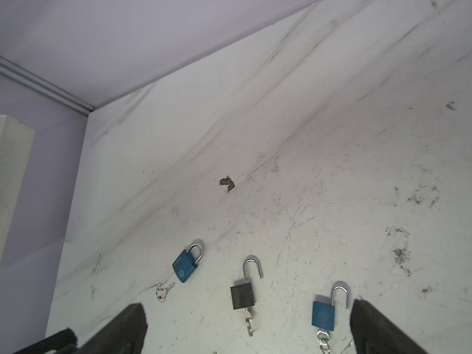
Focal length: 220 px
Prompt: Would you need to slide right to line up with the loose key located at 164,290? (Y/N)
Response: N.

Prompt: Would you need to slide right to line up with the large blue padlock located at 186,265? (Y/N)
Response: N.

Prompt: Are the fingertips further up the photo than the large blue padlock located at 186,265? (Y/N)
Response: N.

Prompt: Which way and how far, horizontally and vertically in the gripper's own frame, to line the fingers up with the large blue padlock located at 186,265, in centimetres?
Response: Go 9.3 centimetres left and 18.0 centimetres down.

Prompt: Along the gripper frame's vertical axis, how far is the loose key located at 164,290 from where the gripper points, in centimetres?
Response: Move the gripper 23.9 centimetres down.

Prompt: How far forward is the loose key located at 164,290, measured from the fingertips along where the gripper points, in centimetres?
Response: Roughly 20.9 centimetres.

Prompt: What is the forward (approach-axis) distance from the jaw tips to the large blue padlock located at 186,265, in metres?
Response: About 0.205 metres, forward only.

